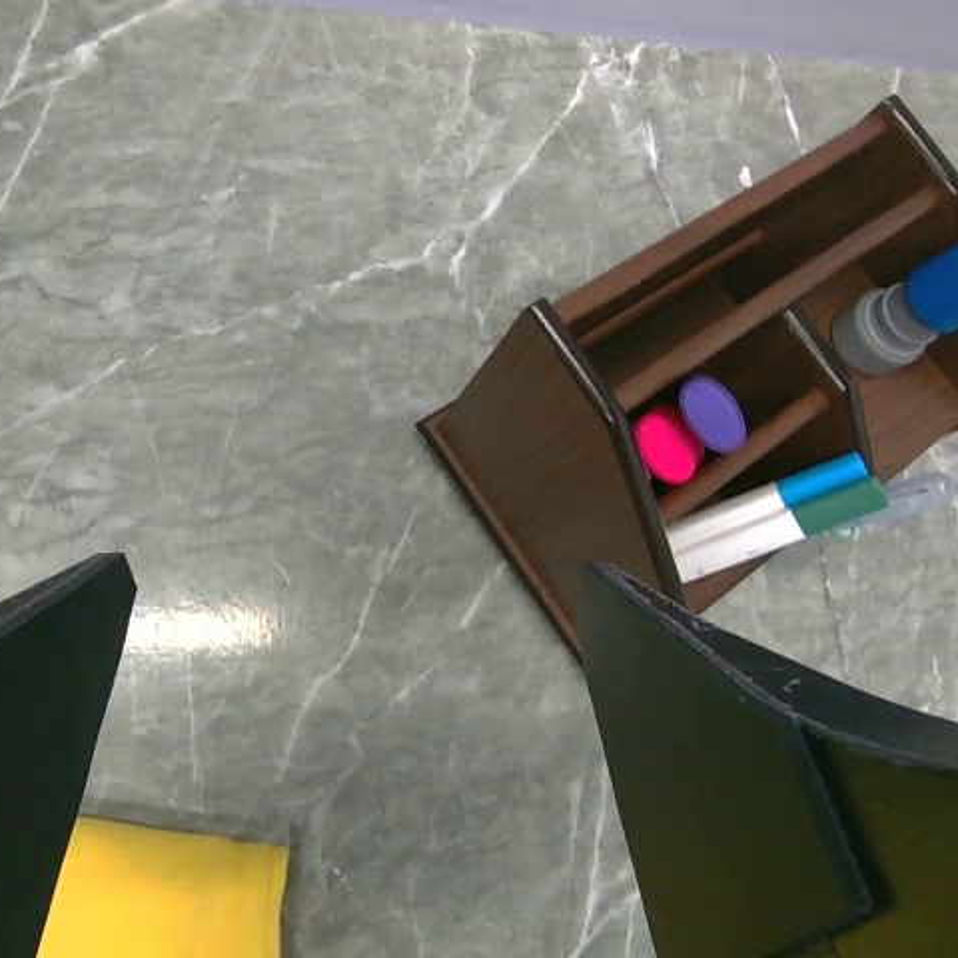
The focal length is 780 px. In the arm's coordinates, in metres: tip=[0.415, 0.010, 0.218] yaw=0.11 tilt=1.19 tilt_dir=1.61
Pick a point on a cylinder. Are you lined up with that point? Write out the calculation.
Cylinder: at (939, 300)
Spot straight below the gripper: (289, 661)
Error right in the picture ≈ 0.218 m
Error up in the picture ≈ 0.122 m
Picture right, in the arm's axes = (cos(yaw), sin(yaw)) = (cos(0.11), sin(0.11)) = (0.994, 0.110)
Picture up, in the arm's axes = (-sin(yaw), cos(yaw)) = (-0.110, 0.994)
Move = error right × picture right + error up × picture up = 0.218 × (0.994, 0.110) + 0.122 × (-0.110, 0.994) = (0.203, 0.145) m
Target = tip + move = (0.415, 0.010) + (0.203, 0.145) = (0.618, 0.155) m
Length of the move = √(0.203² + 0.145²) = 0.249 m
Lined up (within 0.02 m)? 0.249 ≥ 0.02, so no
